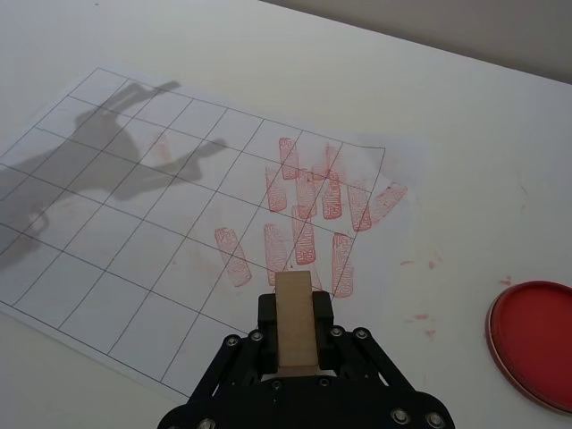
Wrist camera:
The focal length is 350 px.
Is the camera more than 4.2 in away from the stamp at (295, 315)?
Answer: yes
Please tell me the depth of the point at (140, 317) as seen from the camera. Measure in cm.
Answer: That's 19.7 cm.
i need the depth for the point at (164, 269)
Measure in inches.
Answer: 8.3 in or so.
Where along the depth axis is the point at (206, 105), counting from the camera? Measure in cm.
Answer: Depth: 27.8 cm.
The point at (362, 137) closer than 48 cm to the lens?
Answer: yes
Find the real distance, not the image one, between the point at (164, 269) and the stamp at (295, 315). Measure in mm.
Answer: Best guess: 96 mm.
